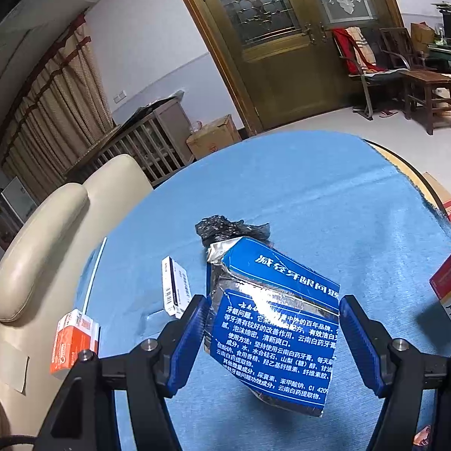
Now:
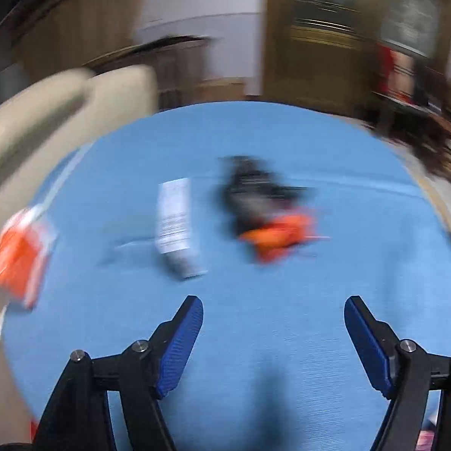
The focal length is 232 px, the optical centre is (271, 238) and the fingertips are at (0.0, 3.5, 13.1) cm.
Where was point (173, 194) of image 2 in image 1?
[165, 269]
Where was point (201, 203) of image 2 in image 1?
[195, 266]
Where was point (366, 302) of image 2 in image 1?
[358, 300]
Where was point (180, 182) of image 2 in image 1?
[167, 258]
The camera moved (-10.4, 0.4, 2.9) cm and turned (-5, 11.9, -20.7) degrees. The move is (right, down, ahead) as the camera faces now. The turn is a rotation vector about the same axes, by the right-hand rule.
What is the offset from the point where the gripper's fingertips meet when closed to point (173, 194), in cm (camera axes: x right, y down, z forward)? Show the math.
Same point in image 1: (165, 269)
Lens distortion: significant, but it mostly cancels in the depth
Corrected for the turn = (165, 269) rotated by (5, -11.9, 20.7) degrees = (100, 198)
Shift in x = 100 - 173 = -73 px
Pixels from centre = 100 - 271 = -171 px
Depth = (focal length · move right - pixels from centre · move ahead) / shift = (232 · (-10.4) - (-171) · 2.9) / (-73) = (-2412.8 - (-495.9)) / (-73) = -1916.9 / (-73) = 26.3 cm
Right of the camera ≈ -11.9 cm
Down from the camera ≈ -5.5 cm
From the fingertips = (right, down, depth) - fingertips = (-11.9, -5.5, 26.3) - (0.0, 3.5, 13.1) = (-11.9, -9.0, 13.2) cm
Would the fingertips close on that exact spot? no
